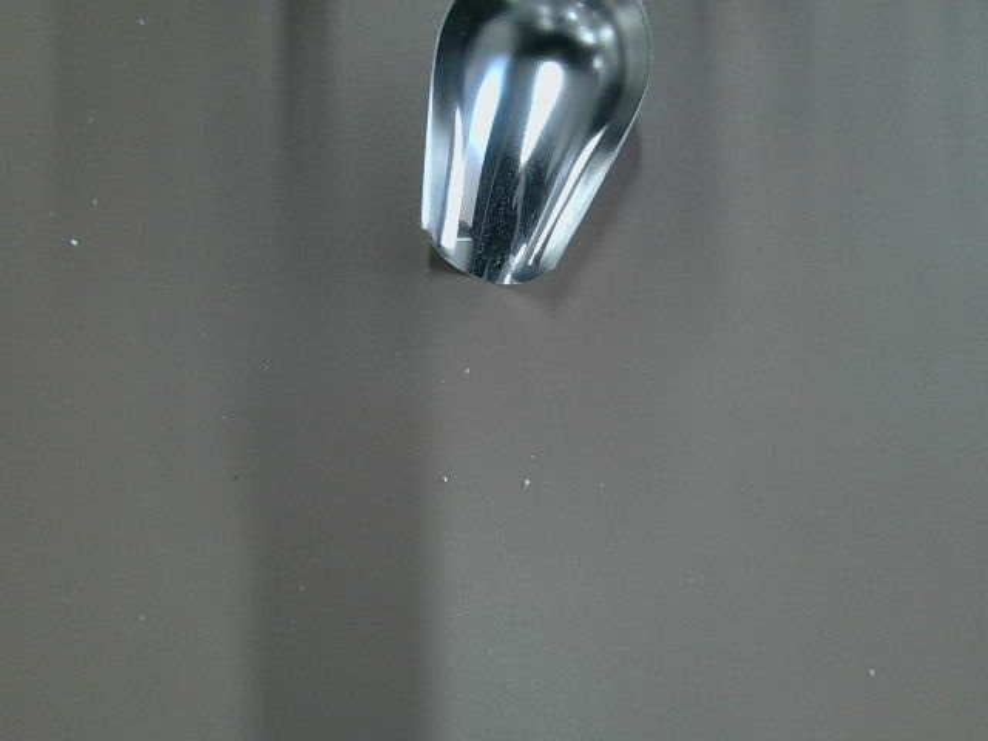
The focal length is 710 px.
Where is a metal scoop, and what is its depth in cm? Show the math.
Pixel: (531, 133)
Opposite edges: (425, 132), (622, 146)
Span in the image = sqrt((622 - 425)^2 + (146 - 132)^2) = 197 px
Physical span: about 9.2 cm
Depth = focal length * physical span / span in the image = 710 * 9.2 / 197 = 33.2 cm
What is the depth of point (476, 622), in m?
0.356
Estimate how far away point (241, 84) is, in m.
0.365
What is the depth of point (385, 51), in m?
0.362
